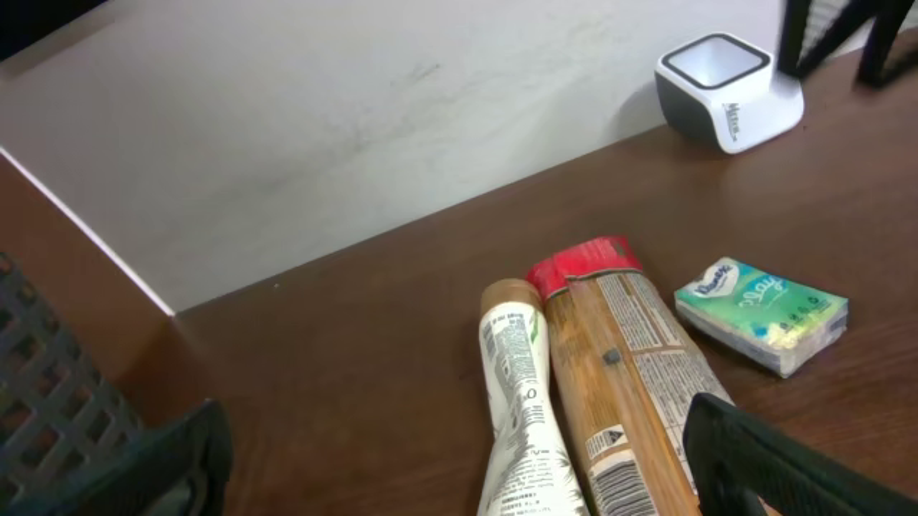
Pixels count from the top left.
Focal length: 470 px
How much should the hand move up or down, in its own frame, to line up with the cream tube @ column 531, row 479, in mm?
Down: 115 mm
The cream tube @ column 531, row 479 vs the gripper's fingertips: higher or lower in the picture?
Lower
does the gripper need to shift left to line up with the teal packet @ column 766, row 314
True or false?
False
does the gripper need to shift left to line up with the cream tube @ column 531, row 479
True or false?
False
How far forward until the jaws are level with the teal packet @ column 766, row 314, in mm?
144 mm
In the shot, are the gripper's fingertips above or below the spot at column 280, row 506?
Above
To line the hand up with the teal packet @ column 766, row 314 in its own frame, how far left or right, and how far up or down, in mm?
Right: 168 mm, then down: 67 mm
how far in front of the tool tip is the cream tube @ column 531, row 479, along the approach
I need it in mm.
78 mm
